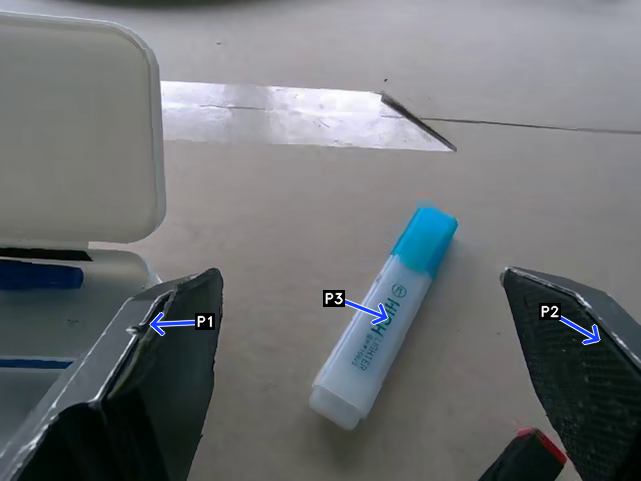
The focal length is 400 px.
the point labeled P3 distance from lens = 6 inches
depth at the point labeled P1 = 3 inches
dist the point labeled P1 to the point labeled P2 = 3 inches
